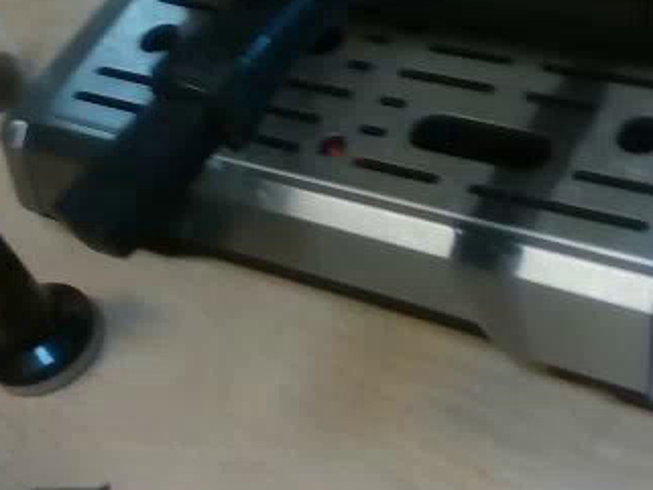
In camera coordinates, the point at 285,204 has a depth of 0.462m.
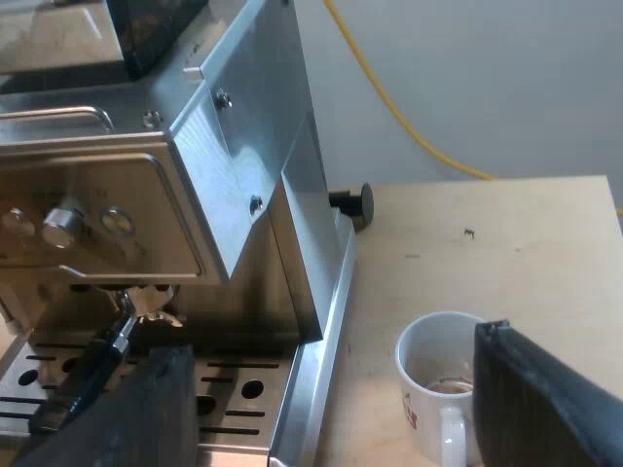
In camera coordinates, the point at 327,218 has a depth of 0.567m.
